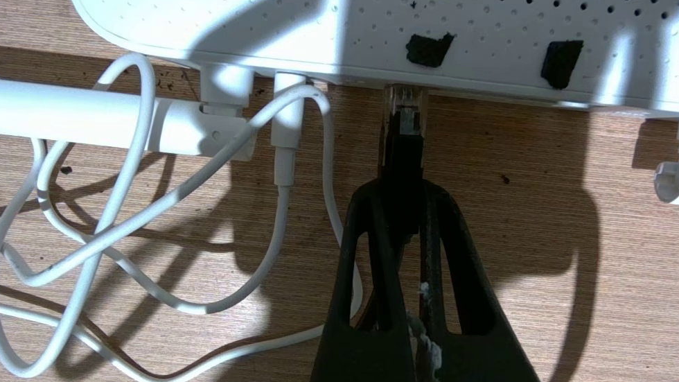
* **distance from camera to the spot at (x=525, y=226) (m):** 0.137
* **the spot at (x=233, y=64) depth (m):** 0.118
* **the spot at (x=53, y=45) depth estimate (m):** 0.142
* **estimated depth of the spot at (x=261, y=154) (m):** 0.141
* **depth of the spot at (x=543, y=206) (m):** 0.136
* **lens-to-spot at (x=550, y=150) distance (m):** 0.134
* **est. distance the spot at (x=550, y=150) to the spot at (x=564, y=350) (m):** 0.066
